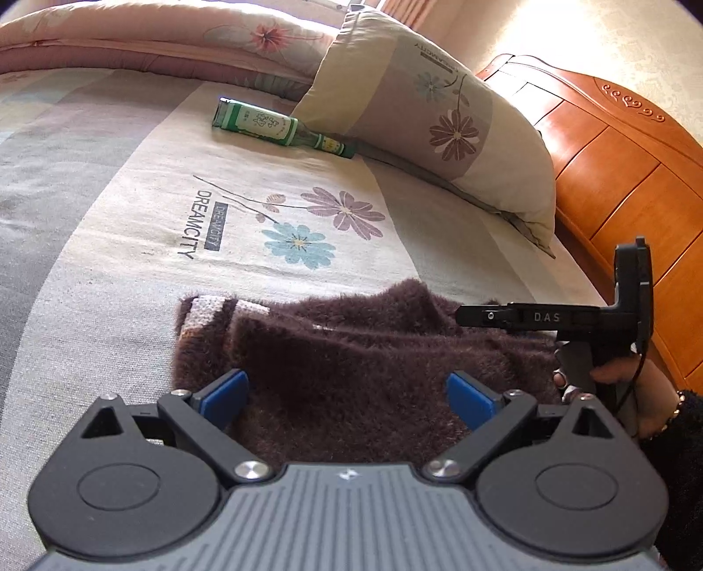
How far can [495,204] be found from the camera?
0.648 m

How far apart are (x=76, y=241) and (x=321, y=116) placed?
43.5cm

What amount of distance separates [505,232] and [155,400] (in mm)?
661

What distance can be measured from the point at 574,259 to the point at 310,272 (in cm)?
92.3

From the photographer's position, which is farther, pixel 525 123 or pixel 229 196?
pixel 525 123

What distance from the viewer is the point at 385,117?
0.517 metres

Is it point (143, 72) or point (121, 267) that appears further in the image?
point (143, 72)

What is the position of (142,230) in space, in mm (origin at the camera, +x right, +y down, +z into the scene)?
(-174, -53, 235)

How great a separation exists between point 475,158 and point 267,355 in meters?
0.586

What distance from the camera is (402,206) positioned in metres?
0.472

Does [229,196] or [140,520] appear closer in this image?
[140,520]

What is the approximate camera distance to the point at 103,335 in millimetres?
162

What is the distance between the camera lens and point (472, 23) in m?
1.646

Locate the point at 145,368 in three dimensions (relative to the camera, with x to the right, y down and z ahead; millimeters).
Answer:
(-121, 45, 166)

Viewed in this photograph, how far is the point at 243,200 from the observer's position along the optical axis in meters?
0.329

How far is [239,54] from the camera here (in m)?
0.546

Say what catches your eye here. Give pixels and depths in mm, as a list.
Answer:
- brown sweater (351, 352): 187 mm

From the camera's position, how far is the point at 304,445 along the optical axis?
0.151 m
